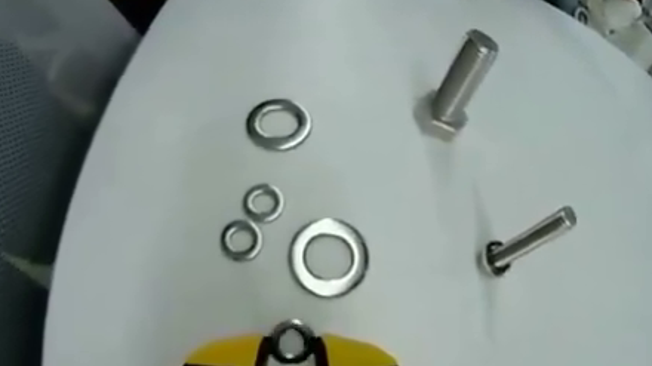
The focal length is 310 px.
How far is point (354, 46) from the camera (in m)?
0.207
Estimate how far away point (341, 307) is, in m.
0.130
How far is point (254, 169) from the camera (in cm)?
16.1
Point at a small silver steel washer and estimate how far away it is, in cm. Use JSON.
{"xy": [263, 190], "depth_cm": 15.5}
